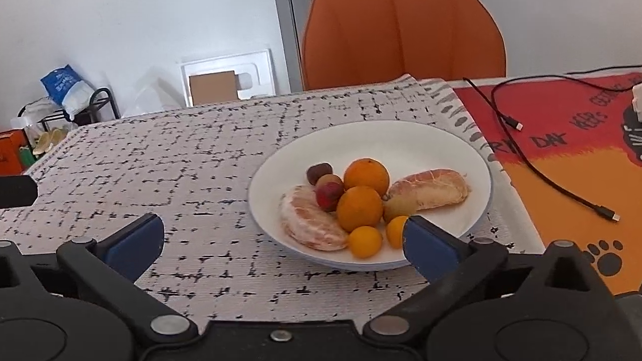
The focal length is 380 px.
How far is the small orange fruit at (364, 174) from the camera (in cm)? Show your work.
Physical span ~ 3.9 cm
Opposite edges: (345, 171), (390, 179)
Apparent span = sqrt((390 - 345)**2 + (179 - 171)**2) = 46 px
Distance from the camera = focal length * physical span / apparent span = 380 * 3.9 / 46 = 32.2 cm
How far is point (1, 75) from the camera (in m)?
2.00
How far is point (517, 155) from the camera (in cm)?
35.6
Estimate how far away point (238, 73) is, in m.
1.87
